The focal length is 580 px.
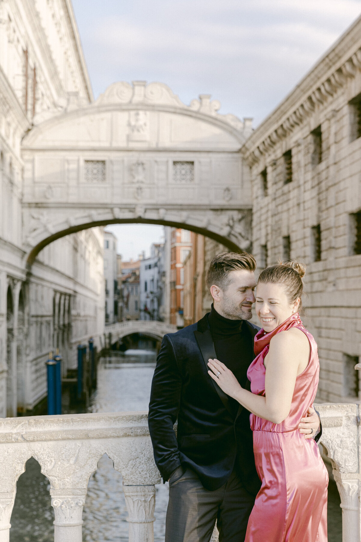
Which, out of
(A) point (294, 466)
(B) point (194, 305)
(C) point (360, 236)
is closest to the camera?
(A) point (294, 466)

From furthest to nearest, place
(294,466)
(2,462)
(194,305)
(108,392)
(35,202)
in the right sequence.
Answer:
(194,305)
(108,392)
(35,202)
(2,462)
(294,466)

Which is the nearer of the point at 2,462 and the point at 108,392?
the point at 2,462

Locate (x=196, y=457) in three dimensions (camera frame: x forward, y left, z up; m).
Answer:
(2.12, -0.06, -0.68)

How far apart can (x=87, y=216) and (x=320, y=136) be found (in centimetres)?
668

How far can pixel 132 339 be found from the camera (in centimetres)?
6244

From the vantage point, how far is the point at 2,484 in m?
2.32

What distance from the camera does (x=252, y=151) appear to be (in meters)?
15.2

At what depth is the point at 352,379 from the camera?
1002 cm

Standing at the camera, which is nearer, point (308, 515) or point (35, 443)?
point (308, 515)

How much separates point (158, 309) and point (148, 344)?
763 cm

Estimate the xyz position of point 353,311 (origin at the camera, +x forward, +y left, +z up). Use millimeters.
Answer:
(9688, -2858, -665)

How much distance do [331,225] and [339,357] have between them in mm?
2406

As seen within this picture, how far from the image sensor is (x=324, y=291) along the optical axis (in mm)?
11000

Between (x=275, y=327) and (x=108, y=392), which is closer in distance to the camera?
(x=275, y=327)

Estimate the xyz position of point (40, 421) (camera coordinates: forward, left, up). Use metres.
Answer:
(2.36, 0.56, -0.61)

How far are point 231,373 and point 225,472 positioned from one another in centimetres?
35

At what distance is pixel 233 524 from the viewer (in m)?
2.09

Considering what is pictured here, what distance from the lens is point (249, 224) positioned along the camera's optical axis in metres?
16.1

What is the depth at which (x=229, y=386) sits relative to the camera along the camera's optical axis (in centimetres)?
207

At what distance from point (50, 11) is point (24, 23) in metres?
5.79

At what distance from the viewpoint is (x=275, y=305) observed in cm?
206

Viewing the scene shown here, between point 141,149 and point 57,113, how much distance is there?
2406mm
